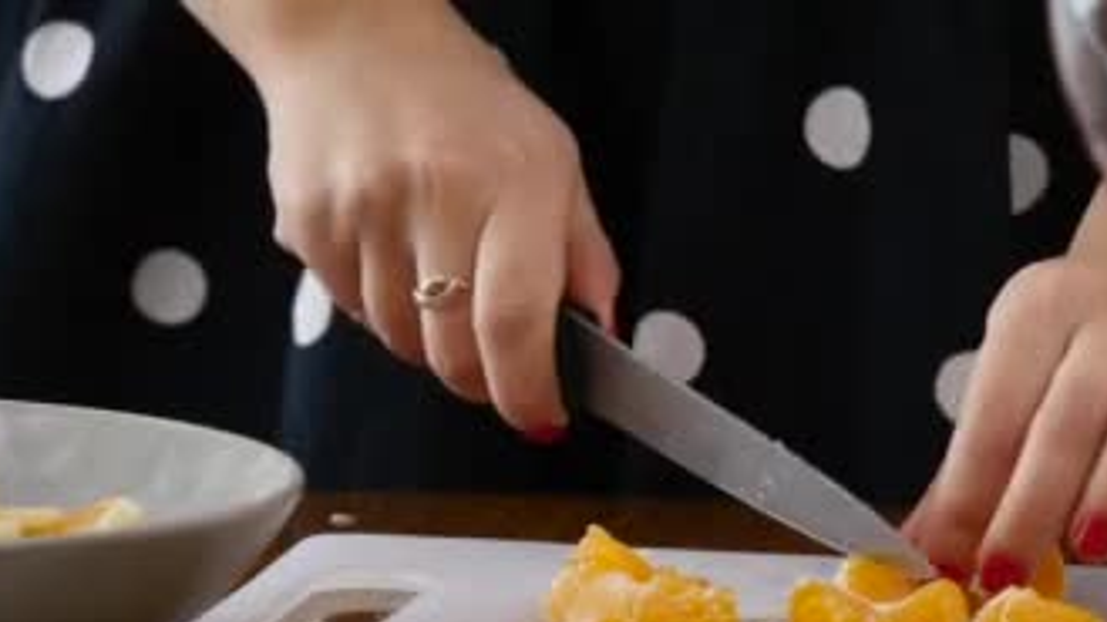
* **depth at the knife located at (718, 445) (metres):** 1.50
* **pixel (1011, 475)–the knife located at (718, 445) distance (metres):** 0.07
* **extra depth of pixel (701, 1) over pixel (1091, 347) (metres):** 0.23
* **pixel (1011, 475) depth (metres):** 1.51
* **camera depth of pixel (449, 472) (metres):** 1.78
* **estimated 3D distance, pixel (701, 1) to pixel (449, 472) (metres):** 0.16
